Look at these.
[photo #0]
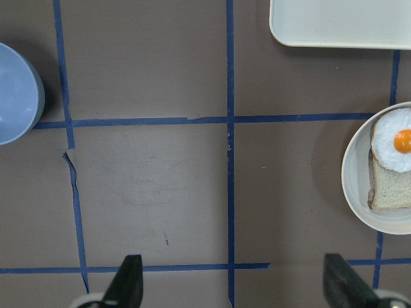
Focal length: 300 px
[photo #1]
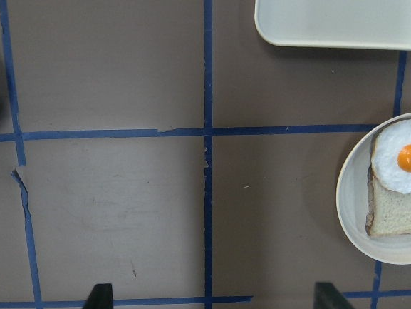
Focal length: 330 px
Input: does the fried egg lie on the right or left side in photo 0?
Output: Right.
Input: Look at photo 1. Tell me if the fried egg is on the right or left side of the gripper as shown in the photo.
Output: Right.
